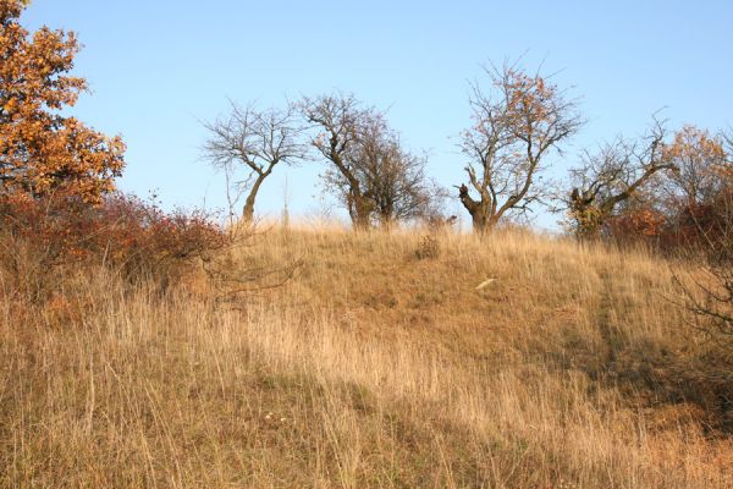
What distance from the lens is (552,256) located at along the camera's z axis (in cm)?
1691

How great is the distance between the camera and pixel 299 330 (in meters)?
11.6

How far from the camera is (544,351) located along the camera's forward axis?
40.3ft

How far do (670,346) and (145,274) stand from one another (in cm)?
887

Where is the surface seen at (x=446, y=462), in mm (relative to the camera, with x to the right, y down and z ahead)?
(642, 1749, 5422)

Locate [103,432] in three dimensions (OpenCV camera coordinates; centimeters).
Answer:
(-216, 154, 554)

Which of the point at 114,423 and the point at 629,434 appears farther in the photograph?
the point at 629,434

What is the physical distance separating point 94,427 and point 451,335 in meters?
8.67

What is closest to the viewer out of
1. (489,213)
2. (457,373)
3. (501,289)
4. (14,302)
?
(14,302)

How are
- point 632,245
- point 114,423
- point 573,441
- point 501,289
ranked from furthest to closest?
point 632,245 > point 501,289 > point 573,441 > point 114,423

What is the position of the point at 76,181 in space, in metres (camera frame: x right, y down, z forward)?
(-5.48, -1.19, 12.77)

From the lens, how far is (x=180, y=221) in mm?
12242

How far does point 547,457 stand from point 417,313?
332 inches

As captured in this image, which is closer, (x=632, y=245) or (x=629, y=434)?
(x=629, y=434)

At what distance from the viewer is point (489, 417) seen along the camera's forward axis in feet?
24.1

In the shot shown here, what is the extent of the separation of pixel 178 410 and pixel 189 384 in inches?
27.0

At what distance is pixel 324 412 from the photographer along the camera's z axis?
6.05m

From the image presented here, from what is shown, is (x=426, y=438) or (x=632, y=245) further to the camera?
(x=632, y=245)

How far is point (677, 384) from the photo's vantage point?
10.3 m

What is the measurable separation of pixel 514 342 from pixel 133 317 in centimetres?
724

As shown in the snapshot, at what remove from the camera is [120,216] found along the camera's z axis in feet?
39.3

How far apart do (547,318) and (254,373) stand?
783 cm

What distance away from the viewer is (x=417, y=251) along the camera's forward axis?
57.6 ft
